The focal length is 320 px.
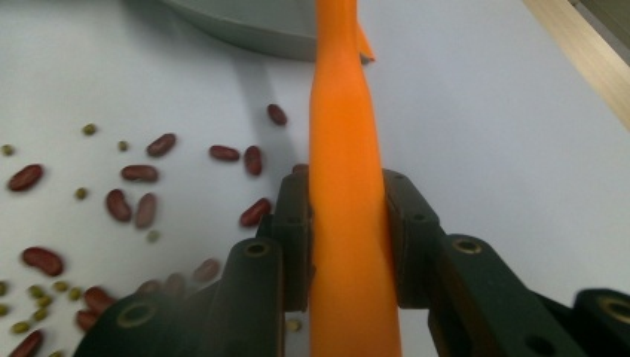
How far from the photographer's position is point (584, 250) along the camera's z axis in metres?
0.171

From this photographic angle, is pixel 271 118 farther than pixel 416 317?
Yes

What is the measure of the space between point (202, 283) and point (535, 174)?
0.193 metres

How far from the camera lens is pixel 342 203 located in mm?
86

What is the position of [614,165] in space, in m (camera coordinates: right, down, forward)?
(0.192, -0.008, 0.204)

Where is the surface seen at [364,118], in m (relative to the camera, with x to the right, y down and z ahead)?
(0.015, -0.018, 0.096)

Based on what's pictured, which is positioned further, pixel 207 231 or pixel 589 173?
pixel 589 173

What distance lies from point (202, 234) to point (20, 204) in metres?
0.078

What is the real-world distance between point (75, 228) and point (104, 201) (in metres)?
0.015

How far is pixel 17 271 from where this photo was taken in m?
0.126

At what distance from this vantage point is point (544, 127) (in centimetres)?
21.2

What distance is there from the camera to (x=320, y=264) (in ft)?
0.267

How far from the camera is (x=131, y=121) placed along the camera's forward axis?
16.6cm

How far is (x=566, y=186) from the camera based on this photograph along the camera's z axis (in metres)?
0.191

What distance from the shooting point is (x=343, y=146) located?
92mm

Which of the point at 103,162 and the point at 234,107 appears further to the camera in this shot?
the point at 234,107

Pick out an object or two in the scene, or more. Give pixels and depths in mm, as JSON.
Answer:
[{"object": "orange brush", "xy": [343, 194], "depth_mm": 87}]

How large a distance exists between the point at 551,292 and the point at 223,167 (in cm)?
17.4
